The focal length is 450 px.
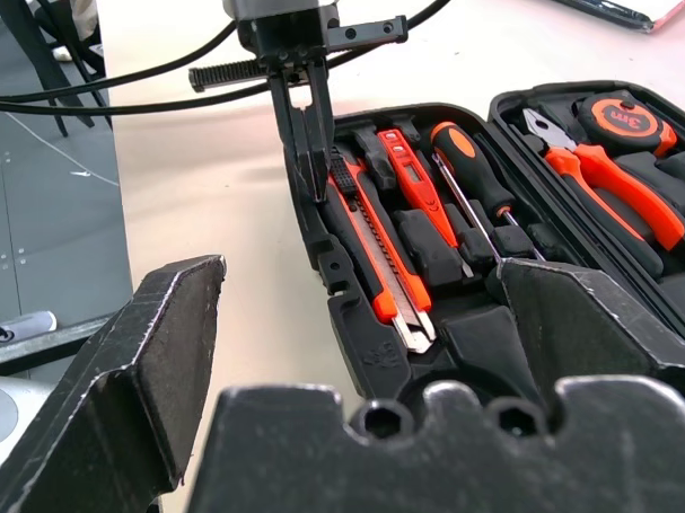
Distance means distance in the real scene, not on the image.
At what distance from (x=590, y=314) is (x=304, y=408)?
0.160ft

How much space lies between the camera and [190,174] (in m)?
0.288

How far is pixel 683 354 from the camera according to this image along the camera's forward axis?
2.35 inches

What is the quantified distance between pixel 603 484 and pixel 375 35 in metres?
0.237

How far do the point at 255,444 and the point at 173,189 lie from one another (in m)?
0.259

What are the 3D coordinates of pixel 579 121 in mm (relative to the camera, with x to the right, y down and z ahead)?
(161, -92, 306)

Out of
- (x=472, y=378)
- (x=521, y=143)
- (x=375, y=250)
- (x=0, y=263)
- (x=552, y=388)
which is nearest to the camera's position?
(x=552, y=388)

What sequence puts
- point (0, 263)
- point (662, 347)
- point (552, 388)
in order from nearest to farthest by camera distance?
point (662, 347) → point (552, 388) → point (0, 263)

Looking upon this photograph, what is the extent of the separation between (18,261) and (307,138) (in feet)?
4.283

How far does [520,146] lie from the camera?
0.901ft

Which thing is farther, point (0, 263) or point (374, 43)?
point (0, 263)

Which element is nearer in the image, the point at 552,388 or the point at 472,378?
the point at 552,388

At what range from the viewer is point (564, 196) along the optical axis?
25.2 cm

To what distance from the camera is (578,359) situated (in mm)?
74

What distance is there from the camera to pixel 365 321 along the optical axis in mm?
196

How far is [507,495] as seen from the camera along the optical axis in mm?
40

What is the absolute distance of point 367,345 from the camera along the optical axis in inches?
7.47

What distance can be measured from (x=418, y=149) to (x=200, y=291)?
0.226 meters

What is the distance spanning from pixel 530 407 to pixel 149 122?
33.2cm

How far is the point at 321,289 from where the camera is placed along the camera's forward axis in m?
0.235

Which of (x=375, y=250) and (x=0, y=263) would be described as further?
(x=0, y=263)

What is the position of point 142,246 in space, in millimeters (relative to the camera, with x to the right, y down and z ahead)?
(-111, -6, 247)

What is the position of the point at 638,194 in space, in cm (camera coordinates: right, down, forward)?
(17.0, -3.6, 25.9)
